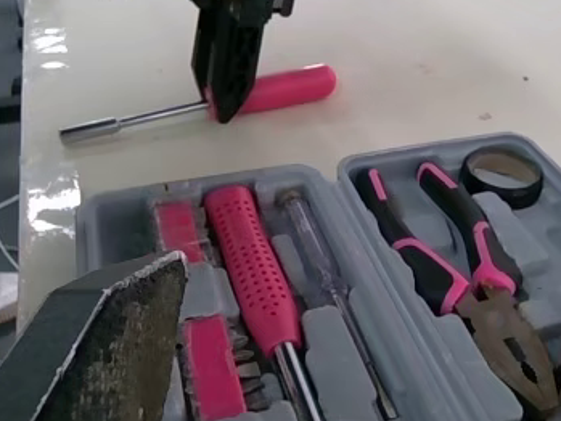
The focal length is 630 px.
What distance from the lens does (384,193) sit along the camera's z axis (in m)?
0.32

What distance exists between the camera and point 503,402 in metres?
0.23

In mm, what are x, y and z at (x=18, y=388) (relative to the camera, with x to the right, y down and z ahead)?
(-25, 17, 62)

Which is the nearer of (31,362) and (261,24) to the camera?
(31,362)

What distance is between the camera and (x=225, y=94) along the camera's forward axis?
1.270ft

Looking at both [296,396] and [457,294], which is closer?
[296,396]

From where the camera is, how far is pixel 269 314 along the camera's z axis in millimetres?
258

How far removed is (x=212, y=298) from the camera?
0.27 metres

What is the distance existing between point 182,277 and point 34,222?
0.25 meters

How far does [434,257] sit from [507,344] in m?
0.05

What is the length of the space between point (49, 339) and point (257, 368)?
18.3cm

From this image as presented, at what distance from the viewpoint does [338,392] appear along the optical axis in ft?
0.76

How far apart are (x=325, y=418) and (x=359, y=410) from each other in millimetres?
13

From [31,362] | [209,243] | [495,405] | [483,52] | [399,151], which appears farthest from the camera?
[483,52]

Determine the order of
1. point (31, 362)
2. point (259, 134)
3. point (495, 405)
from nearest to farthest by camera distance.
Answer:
point (31, 362)
point (495, 405)
point (259, 134)

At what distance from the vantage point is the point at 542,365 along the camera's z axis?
23.9 centimetres

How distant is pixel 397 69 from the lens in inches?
17.88

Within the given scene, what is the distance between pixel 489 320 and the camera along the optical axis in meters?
0.25

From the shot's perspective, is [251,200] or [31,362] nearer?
[31,362]

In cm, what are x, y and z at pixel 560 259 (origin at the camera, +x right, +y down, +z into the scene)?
(13.5, 2.3, 29.0)

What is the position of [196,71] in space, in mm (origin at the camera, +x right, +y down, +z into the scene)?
(-51, -86, 398)

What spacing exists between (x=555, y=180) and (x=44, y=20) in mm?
413

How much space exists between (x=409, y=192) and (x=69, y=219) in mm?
175
